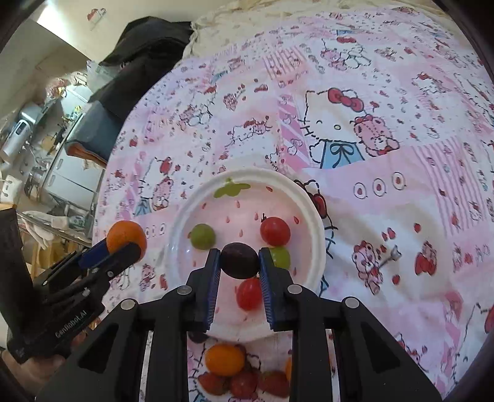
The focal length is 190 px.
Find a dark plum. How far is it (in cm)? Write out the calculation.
Pixel: (239, 259)
Edge pixels: (239, 242), (239, 279)
Size in the image = 279 - 242 = 37 px
True size: about 2.4 cm
Depth = focal length * true size / size in the image = 190 * 2.4 / 37 = 12.3 cm
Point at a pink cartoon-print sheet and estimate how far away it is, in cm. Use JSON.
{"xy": [386, 192], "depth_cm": 14.2}
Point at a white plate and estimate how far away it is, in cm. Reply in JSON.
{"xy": [312, 216], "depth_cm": 17.5}
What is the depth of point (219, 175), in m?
0.24
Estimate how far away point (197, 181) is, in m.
0.28
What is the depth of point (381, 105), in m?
0.17
